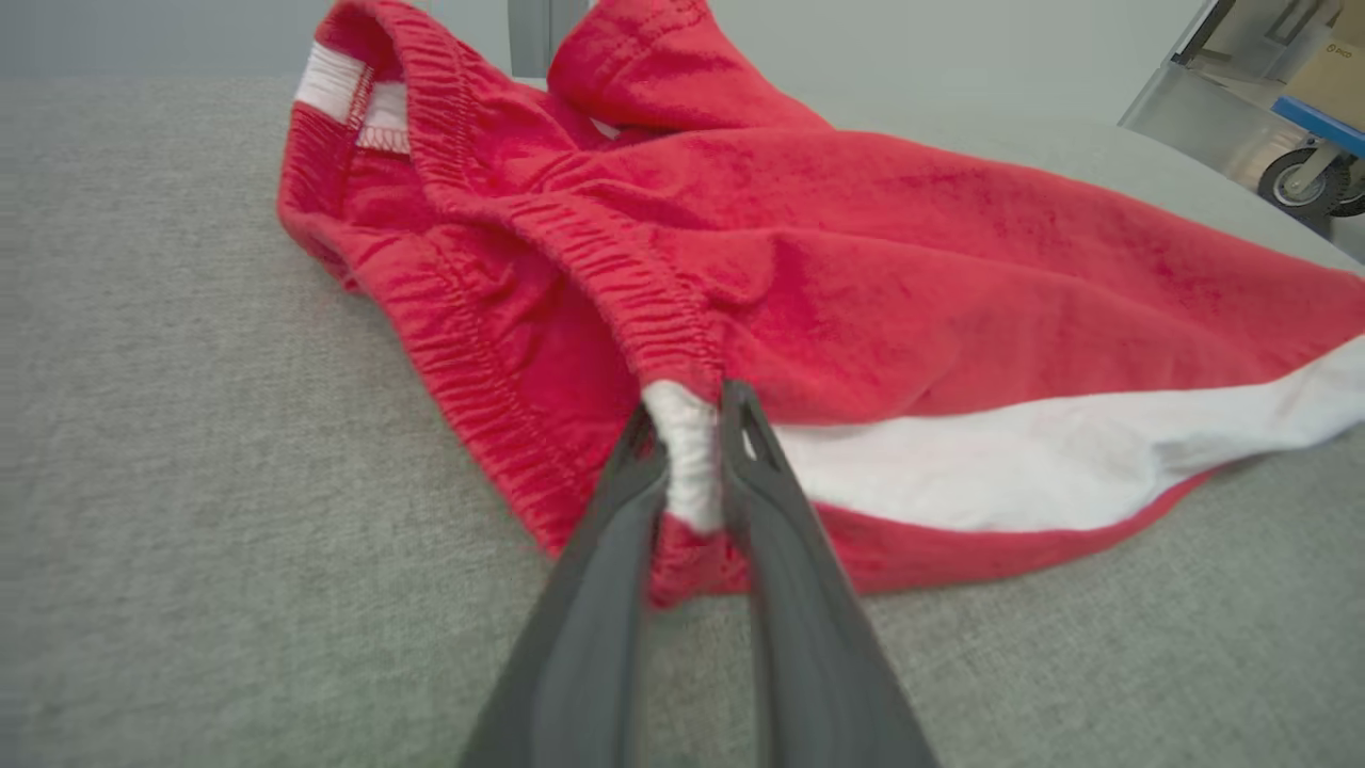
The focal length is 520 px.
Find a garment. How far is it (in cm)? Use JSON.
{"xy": [1016, 348], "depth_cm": 13.4}
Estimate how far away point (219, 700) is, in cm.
7.4
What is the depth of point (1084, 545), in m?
0.12
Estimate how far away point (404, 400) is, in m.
0.11
